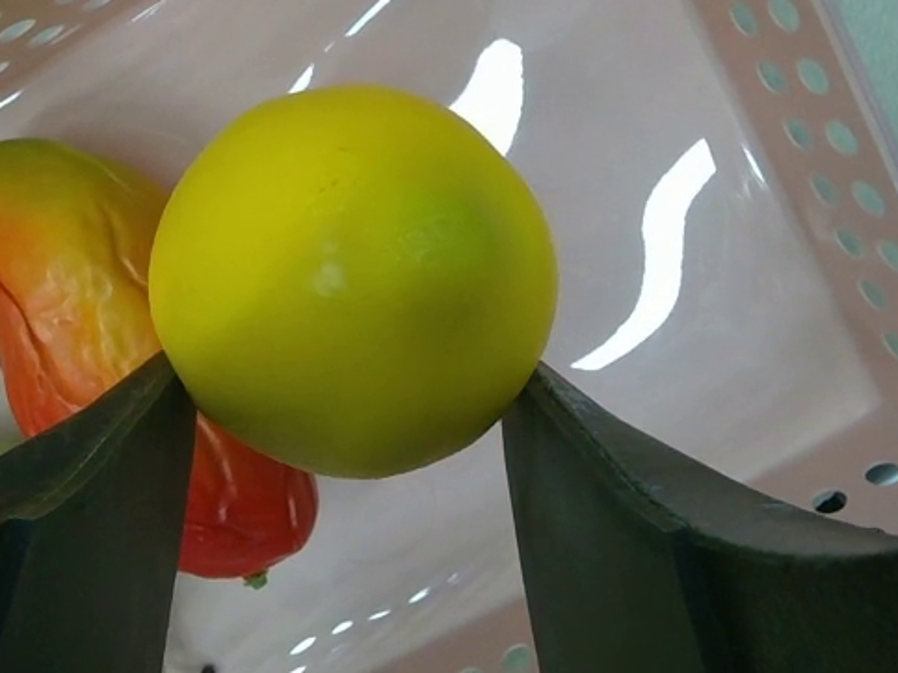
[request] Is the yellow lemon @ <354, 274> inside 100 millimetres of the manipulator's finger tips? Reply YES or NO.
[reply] YES.
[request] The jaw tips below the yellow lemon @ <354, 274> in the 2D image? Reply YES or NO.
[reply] YES.
